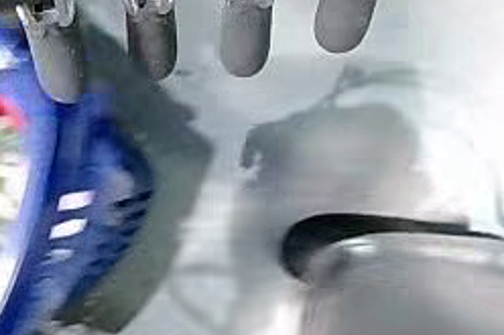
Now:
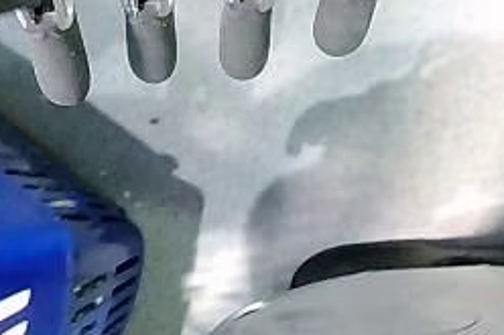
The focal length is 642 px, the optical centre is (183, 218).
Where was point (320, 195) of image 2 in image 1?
[322, 165]
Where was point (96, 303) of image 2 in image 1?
[110, 225]
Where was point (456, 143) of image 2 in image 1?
[453, 136]
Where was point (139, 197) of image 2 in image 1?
[152, 141]
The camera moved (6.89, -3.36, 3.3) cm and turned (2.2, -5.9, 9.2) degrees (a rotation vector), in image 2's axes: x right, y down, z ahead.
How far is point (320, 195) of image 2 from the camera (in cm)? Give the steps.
In image 1: (322, 165)
Lens distortion: small
Without the rotation = (322, 165) rotated by (-2.2, 5.9, -9.2) degrees = (384, 161)
Disparity in x = 384 - 320 = 64 px
Pixels from centre = 384 - 183 = 201 px
Depth = (focal length * move right - pixels from centre * move ahead) / disparity = (642 * 6.89 - 201 * 3.3) / 64 = (4423.38 - 663.3) / 64 = 3760.08 / 64 = 58.8 cm
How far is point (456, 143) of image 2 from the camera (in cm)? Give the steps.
In image 1: (453, 136)
Lens distortion: small
Without the rotation = (453, 136) rotated by (-2.2, 5.9, -9.2) degrees = (517, 108)
Disparity in x = 517 - 456 = 61 px
Pixels from centre = 517 - 183 = 334 px
Depth = (focal length * move right - pixels from centre * move ahead) / disparity = (642 * 6.89 - 334 * 3.3) / 61 = (4423.38 - 1102.2) / 61 = 3321.18 / 61 = 54.4 cm
